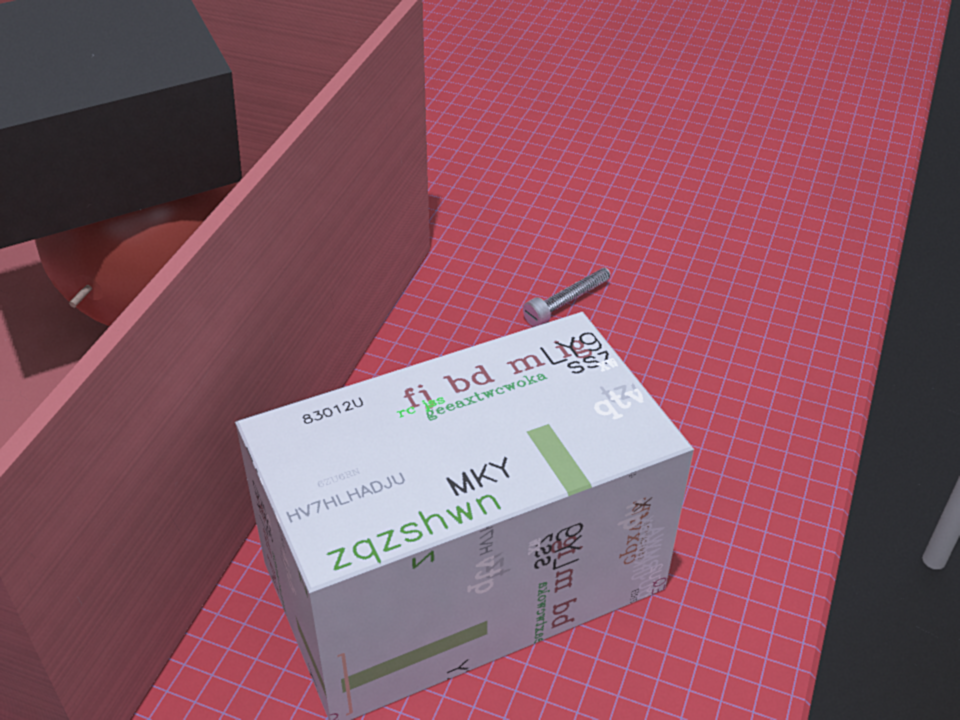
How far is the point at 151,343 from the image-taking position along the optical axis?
11.79 inches

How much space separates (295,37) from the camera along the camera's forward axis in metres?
0.448

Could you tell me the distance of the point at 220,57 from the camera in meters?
0.371

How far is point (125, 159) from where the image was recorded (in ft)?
1.229

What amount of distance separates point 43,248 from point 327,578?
20.1cm

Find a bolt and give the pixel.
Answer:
[543,308]

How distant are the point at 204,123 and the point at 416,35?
93 millimetres

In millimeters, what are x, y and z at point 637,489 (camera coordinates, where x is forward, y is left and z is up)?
(329, -46, -38)

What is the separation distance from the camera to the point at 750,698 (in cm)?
34.9

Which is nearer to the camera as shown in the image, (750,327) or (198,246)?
(198,246)

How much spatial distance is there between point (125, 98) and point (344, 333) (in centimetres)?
12.0

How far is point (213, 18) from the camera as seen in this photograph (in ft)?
1.496

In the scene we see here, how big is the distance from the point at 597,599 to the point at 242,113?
0.259 metres

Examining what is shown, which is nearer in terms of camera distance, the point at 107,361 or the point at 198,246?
the point at 107,361

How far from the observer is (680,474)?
334 millimetres

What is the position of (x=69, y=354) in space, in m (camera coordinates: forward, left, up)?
(0.450, 0.163, 0.002)

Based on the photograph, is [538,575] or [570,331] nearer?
[538,575]

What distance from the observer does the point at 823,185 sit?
1.790ft
